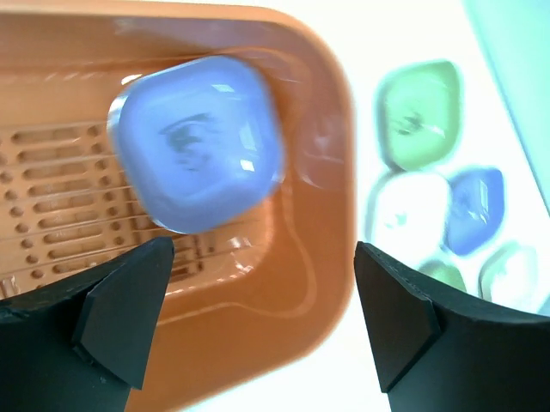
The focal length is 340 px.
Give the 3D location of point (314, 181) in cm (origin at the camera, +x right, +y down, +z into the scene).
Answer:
(3.6, -2.5, 30.9)

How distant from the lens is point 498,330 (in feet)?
0.173

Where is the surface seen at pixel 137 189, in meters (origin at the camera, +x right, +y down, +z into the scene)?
(-0.114, -0.017, 0.280)

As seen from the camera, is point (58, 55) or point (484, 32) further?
point (484, 32)

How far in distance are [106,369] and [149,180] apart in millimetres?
220

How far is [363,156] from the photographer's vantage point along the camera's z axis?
0.470m

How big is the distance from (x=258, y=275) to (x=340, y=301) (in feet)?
0.411

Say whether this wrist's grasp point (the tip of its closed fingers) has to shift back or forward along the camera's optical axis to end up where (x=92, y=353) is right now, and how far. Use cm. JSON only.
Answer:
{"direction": "back", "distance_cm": 6.3}

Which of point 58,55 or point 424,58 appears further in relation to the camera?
point 424,58

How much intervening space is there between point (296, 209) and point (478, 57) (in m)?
0.417

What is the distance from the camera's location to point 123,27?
19.2 centimetres

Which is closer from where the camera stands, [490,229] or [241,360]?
[241,360]

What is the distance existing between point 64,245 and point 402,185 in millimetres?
450

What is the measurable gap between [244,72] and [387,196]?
1.005 ft

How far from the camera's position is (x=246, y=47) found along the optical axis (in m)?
0.262

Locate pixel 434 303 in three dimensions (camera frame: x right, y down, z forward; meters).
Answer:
(0.038, 0.022, 0.079)

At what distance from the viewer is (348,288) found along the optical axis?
29.5cm

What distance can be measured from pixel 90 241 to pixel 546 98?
668 mm

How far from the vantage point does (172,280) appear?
375 millimetres

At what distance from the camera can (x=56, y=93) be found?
0.946 feet

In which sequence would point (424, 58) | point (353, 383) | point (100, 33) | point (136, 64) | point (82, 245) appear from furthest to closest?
point (353, 383) → point (424, 58) → point (82, 245) → point (136, 64) → point (100, 33)

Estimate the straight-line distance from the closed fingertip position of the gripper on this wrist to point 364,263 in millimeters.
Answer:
45

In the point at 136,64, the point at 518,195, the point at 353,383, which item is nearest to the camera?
the point at 136,64

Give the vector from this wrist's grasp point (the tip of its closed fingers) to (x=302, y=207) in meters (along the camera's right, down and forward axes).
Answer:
(0.033, -0.019, 0.191)

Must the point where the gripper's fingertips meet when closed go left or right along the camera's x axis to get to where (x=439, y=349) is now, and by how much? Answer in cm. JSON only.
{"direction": "right", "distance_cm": 4.1}

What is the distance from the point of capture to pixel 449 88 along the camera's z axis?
1.610ft

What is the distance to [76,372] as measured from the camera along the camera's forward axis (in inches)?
3.14
